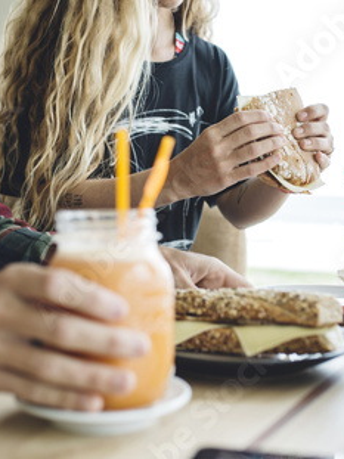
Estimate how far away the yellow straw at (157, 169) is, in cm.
60.0
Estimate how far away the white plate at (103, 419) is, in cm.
57.2
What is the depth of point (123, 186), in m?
0.599
